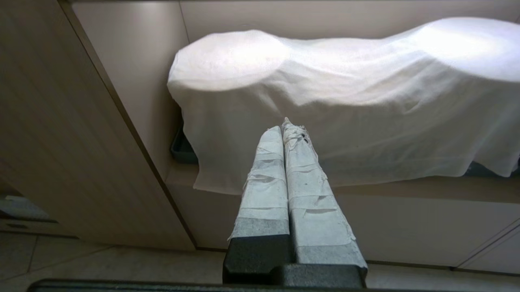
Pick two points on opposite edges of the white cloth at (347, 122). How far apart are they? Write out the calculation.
Actual span ≈ 34.1 cm
Edges: (342, 38), (352, 184)
Apparent span = √((352 - 342)² + (184 - 38)²) = 146 px
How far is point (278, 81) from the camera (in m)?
0.495
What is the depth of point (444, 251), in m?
0.725
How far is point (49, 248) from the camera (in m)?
0.924
